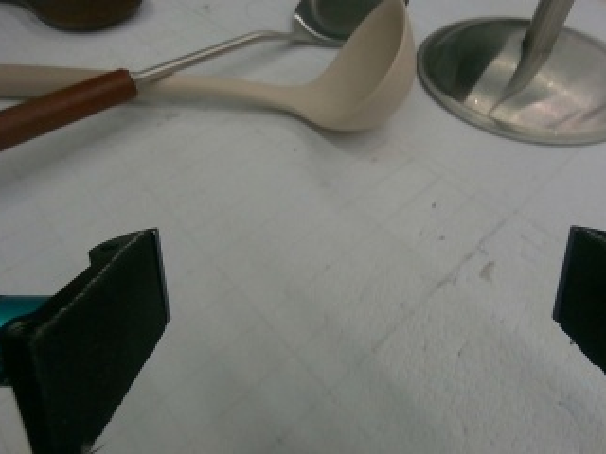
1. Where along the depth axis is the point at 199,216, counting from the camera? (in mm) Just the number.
206
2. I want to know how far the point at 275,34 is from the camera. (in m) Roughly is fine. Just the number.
0.30
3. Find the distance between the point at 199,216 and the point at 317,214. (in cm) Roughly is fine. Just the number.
6
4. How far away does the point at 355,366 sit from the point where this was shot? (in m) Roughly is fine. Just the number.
0.16
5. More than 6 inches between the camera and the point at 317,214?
Yes
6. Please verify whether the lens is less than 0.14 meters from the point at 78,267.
No
